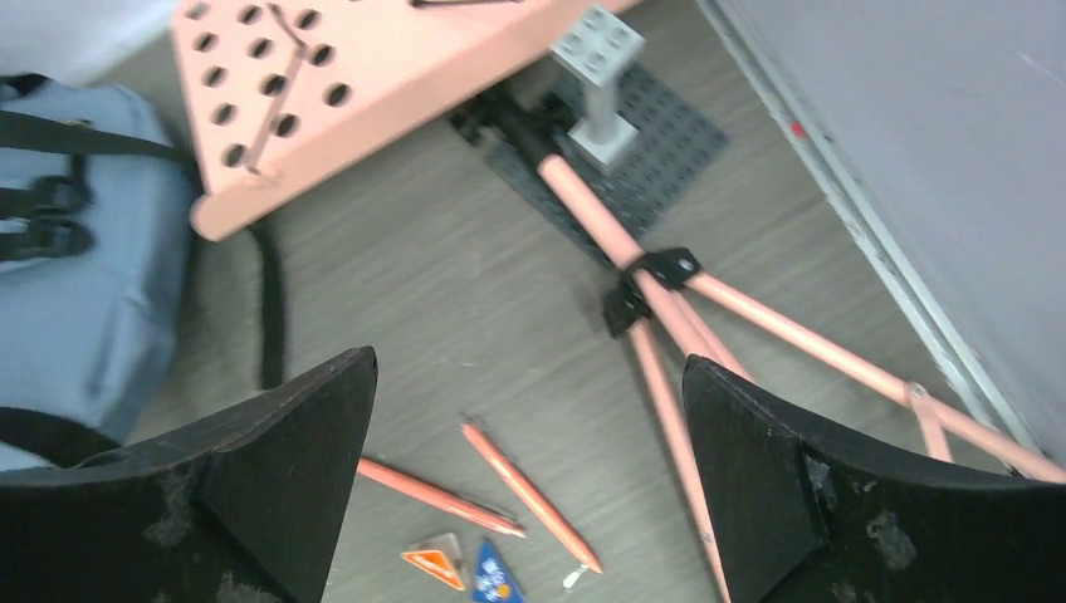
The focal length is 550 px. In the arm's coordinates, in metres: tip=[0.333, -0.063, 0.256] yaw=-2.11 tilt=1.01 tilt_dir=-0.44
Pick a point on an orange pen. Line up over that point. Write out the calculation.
Orange pen: pixel (504, 467)
Where the gripper would land: (584, 367)
Offset right in the image ≈ -0.057 m
Offset up in the image ≈ -0.071 m
Image right, in the arm's axes = (cos(yaw), sin(yaw)) = (cos(-2.11), sin(-2.11)) = (-0.513, -0.858)
Image up, in the arm's axes = (-sin(yaw), cos(yaw)) = (0.858, -0.513)
Move = offset right * image right + offset up * image up = -0.057 * (-0.513, -0.858) + (-0.071) * (0.858, -0.513) = (-0.032, 0.085) m
New position = tip + move = (0.333, -0.063) + (-0.032, 0.085) = (0.301, 0.022) m
Length of the move = sqrt((-0.032)^2 + 0.085^2) = 0.091 m
Lined up already (within 0.02 m)? 0.091 >= 0.02, so no
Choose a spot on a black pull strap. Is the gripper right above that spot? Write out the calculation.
Black pull strap: pixel (42, 434)
Where the gripper would land: (584, 367)
Offset right in the image ≈ -0.358 m
Offset up in the image ≈ -0.049 m
Image right, in the arm's axes = (cos(yaw), sin(yaw)) = (cos(-2.11), sin(-2.11)) = (-0.513, -0.858)
Image up, in the arm's axes = (-sin(yaw), cos(yaw)) = (0.858, -0.513)
Move = offset right * image right + offset up * image up = -0.358 * (-0.513, -0.858) + (-0.049) * (0.858, -0.513) = (0.142, 0.332) m
New position = tip + move = (0.333, -0.063) + (0.142, 0.332) = (0.475, 0.269) m
Length of the move = sqrt(0.142^2 + 0.332^2) = 0.361 m
Lined up (within 0.02 m)? 0.361 >= 0.02, so no
